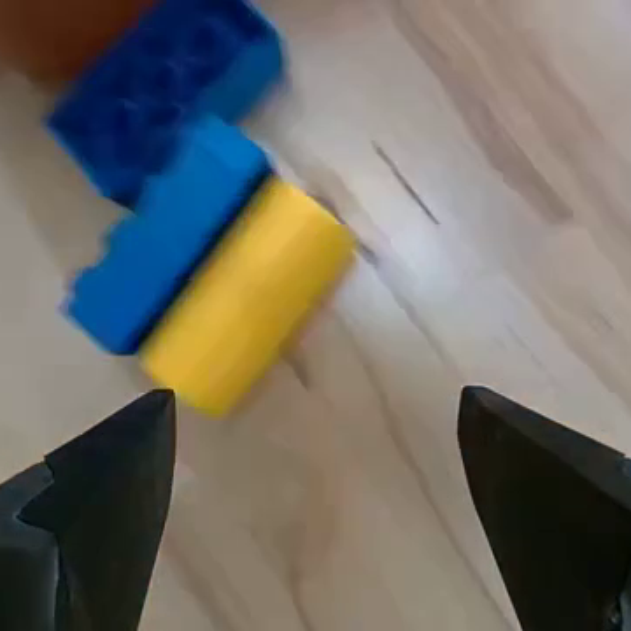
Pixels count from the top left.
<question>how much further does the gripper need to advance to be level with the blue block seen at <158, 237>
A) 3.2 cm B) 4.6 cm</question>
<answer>B)</answer>
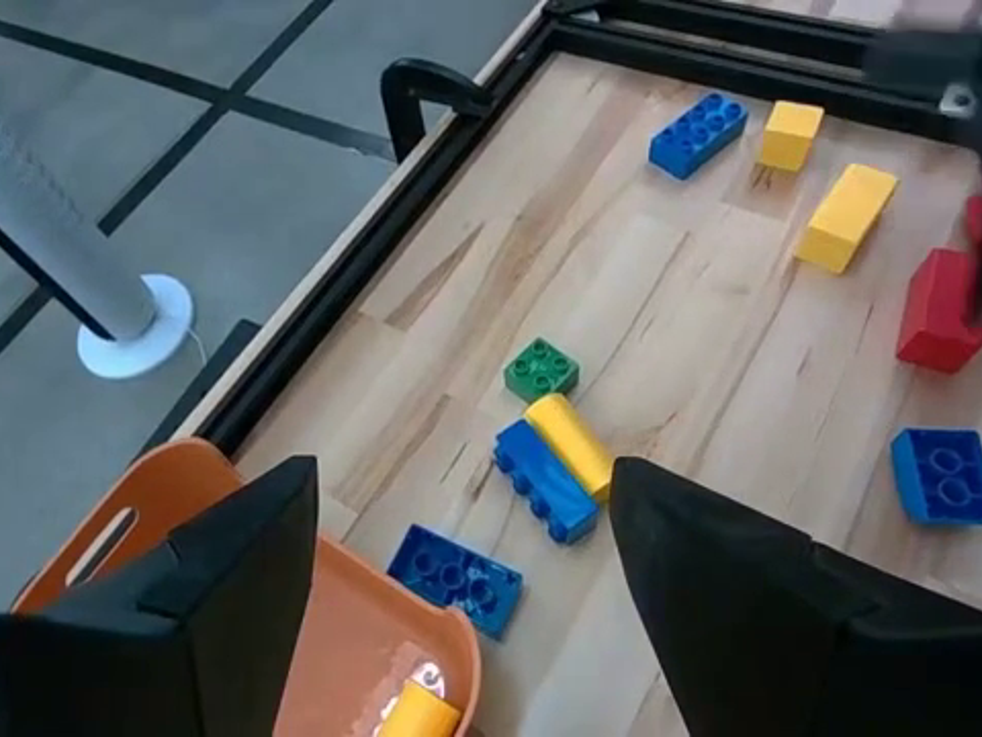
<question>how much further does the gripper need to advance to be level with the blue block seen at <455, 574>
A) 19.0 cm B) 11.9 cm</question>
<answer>A)</answer>
